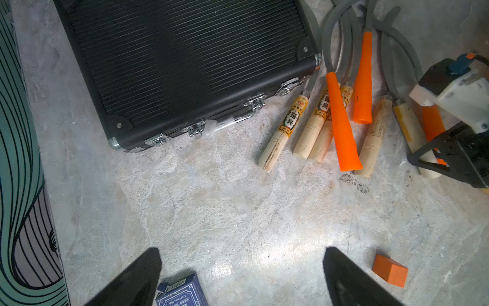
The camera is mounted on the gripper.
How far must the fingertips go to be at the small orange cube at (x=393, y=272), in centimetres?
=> About 31.5 cm from the small orange cube at (x=393, y=272).
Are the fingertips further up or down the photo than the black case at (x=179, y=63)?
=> The fingertips are further down in the photo.
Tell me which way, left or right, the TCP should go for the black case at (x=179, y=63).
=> Left for the black case at (x=179, y=63).
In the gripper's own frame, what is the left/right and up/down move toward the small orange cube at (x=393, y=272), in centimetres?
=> To center the small orange cube at (x=393, y=272) on the tool axis, the gripper moves 23.6 cm to the right and 18.3 cm down.
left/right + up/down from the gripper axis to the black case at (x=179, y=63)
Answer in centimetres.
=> In gripper coordinates, pointing the fingers straight at the black case at (x=179, y=63) calls for a shift of 7.9 cm to the left and 8.8 cm up.
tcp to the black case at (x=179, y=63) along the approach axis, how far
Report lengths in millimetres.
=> 181 mm or so.
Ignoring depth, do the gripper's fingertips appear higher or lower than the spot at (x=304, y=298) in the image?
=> In the image, the gripper's fingertips appear higher than the spot at (x=304, y=298).
